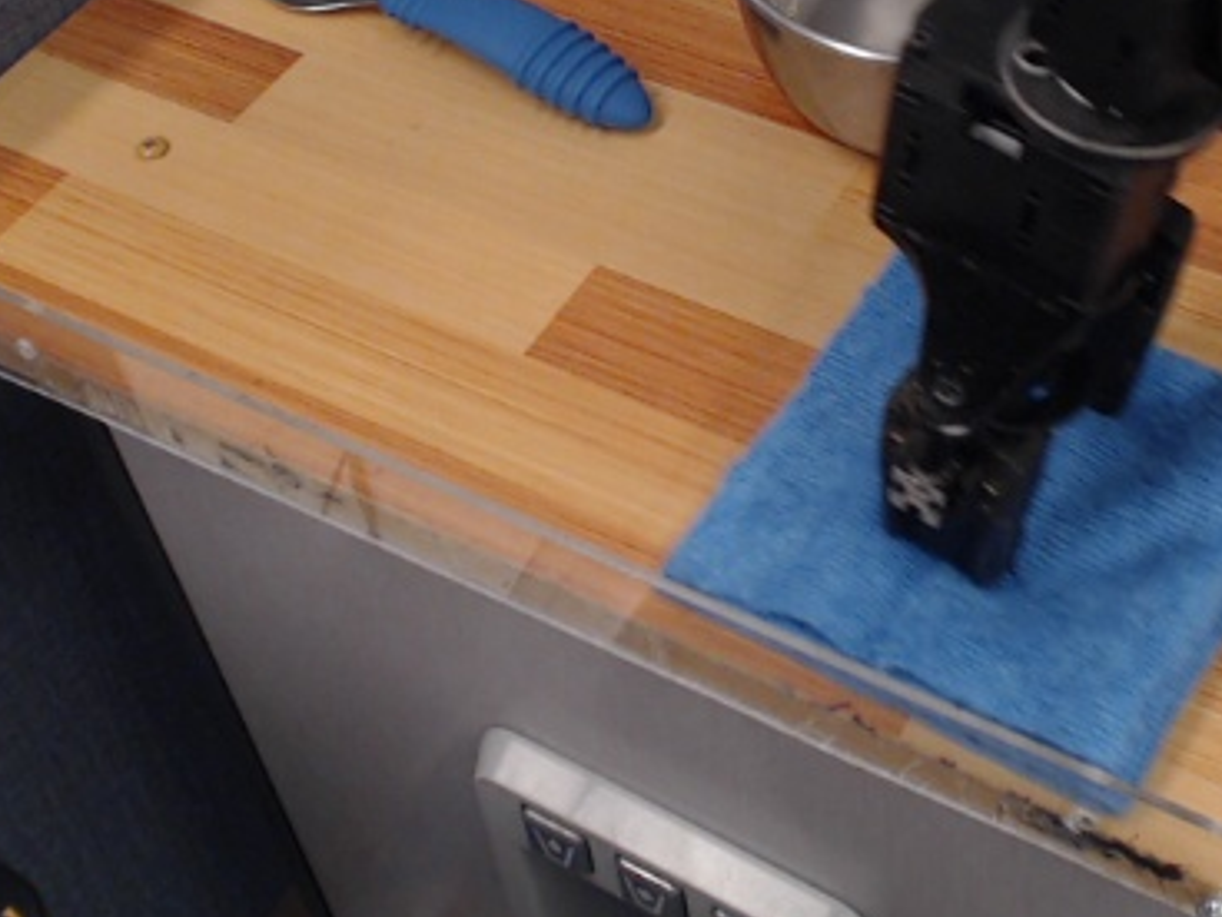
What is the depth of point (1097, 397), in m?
0.436
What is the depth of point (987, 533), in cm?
37.3
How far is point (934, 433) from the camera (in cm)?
35.1
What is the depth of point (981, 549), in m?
0.379
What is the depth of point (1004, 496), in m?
0.364
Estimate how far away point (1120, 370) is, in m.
0.428
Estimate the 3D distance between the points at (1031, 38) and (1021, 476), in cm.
7.9
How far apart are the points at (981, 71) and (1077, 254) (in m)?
0.038
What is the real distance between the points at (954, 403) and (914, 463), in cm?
1.8
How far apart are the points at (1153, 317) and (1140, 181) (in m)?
0.075
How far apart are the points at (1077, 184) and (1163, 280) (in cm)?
6.6
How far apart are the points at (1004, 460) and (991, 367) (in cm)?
1.8
